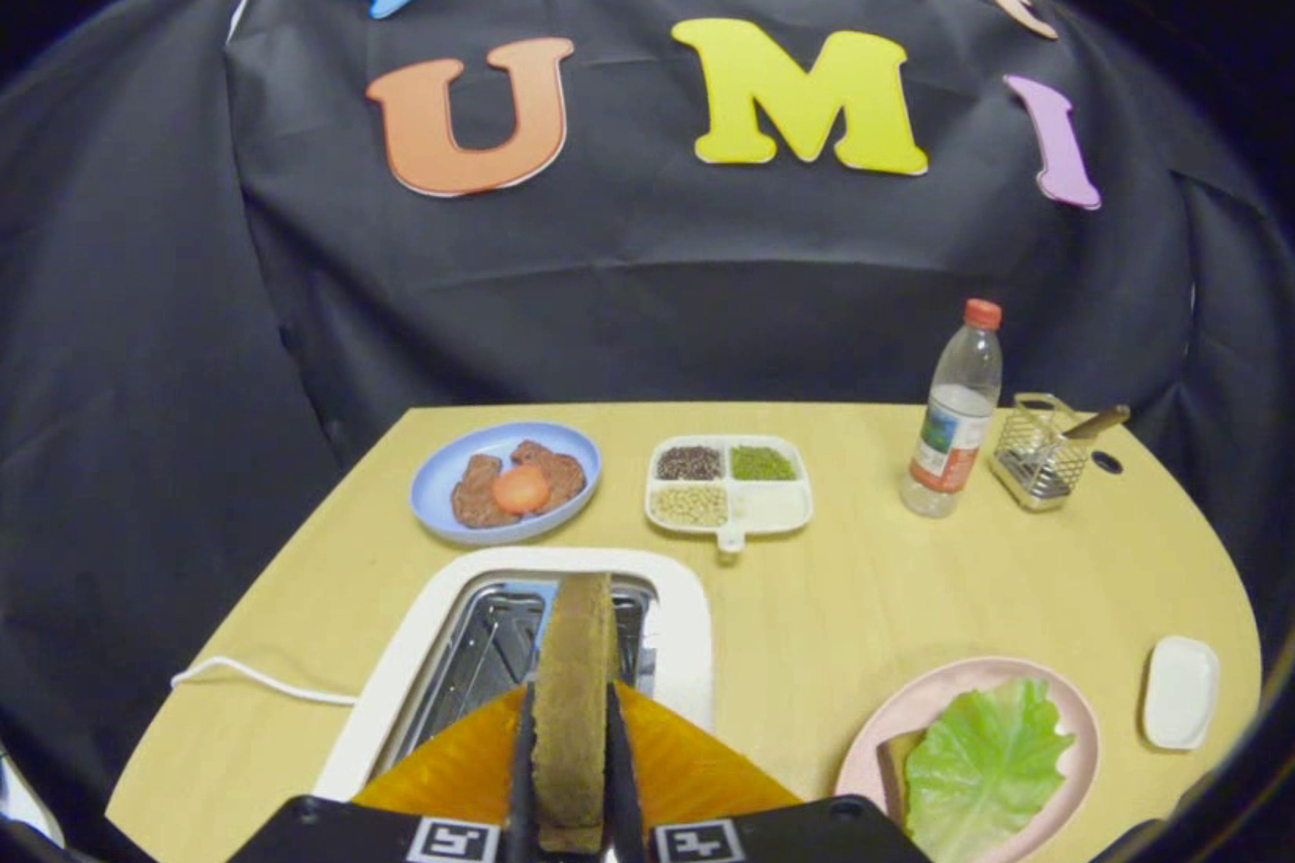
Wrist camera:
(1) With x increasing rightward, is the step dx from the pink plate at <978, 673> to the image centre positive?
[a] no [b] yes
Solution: a
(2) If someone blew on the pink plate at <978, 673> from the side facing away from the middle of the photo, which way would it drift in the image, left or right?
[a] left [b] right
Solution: a
